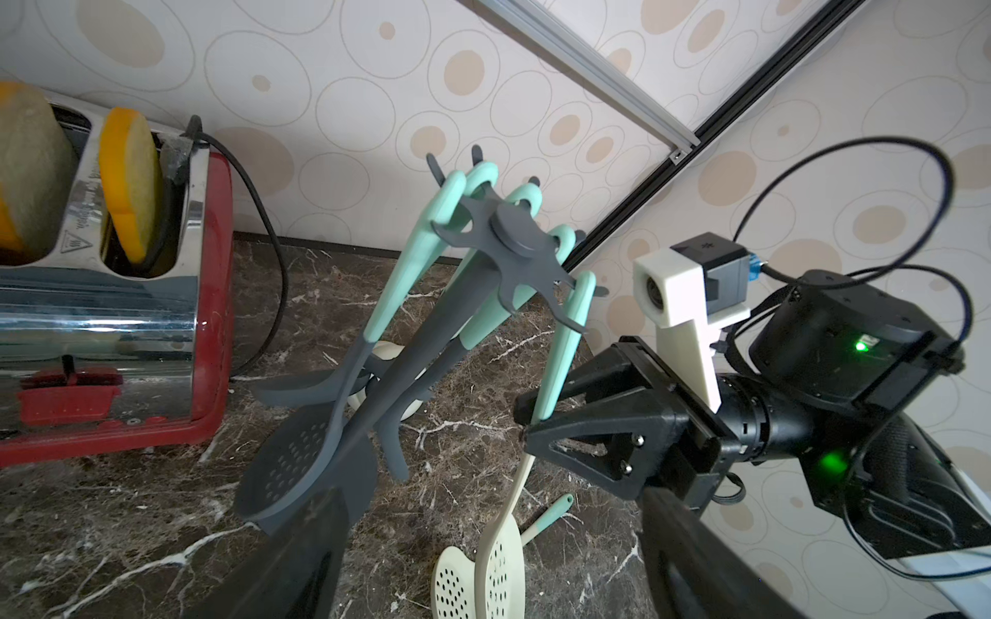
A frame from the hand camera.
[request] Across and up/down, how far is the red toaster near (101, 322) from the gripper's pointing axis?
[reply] left: 27 centimetres and down: 3 centimetres
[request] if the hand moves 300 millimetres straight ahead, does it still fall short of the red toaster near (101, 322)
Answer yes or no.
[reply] no
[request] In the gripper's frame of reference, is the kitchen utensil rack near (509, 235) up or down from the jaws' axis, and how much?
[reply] up: 4 centimetres
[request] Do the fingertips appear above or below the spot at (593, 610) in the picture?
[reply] above
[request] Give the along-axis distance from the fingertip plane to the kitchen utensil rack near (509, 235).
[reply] around 10 centimetres
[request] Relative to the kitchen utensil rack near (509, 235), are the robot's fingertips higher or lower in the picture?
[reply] lower
